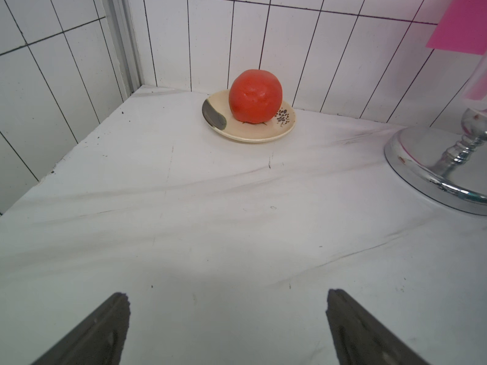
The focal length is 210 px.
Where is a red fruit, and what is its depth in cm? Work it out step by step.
Location: (256, 88)
Edge pixels: (229, 95), (282, 98)
Size in pixels = √((282 − 229)² + (98 − 95)²) = 53 px
Physical size ≈ 8.4 cm
Depth = focal length × physical size ÷ size in pixels = 210 × 8.4 ÷ 53 = 33.3 cm
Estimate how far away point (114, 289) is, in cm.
16.7
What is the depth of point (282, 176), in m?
0.267
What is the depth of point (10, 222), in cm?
20.2
